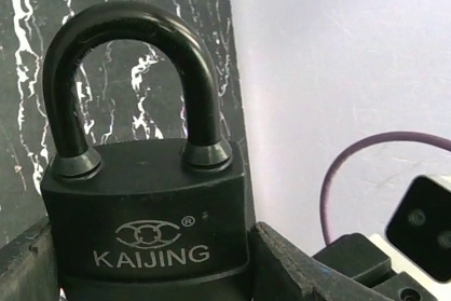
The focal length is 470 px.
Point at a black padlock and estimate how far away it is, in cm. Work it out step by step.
Location: (148, 216)
Edges: (47, 170), (245, 153)
Span in pixels = √((245 − 47)² + (170 − 153)²) = 199 px
Real span ≈ 5.2 cm
Depth = focal length × real span ÷ span in pixels = 470 × 5.2 ÷ 199 = 12.3 cm
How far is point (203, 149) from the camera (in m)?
0.11
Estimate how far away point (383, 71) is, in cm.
61.6
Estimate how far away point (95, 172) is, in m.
0.12
